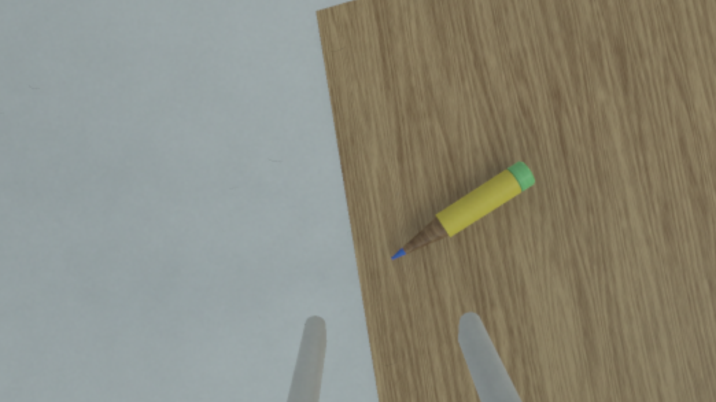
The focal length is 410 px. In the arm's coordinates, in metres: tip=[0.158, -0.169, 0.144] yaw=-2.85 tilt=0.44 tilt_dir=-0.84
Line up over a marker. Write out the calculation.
Marker: at (472, 206)
Where the gripper would land: (414, 298)
Error right in the image ≈ 0.038 m
Error up in the image ≈ 0.058 m
Image right, in the arm's axes = (cos(yaw), sin(yaw)) = (cos(-2.85), sin(-2.85)) = (-0.958, -0.287)
Image up, in the arm's axes = (-sin(yaw), cos(yaw)) = (0.287, -0.958)
Move = error right · image right + error up · image up = 0.038 · (-0.958, -0.287) + 0.058 · (0.287, -0.958) = (-0.020, -0.066) m
Target = tip + move = (0.158, -0.169) + (-0.020, -0.066) = (0.138, -0.235) m
Length of the move = √((-0.020)² + (-0.066)²) = 0.069 m
Lined up before the move (within 0.02 m)? 0.069 ≥ 0.02, so no
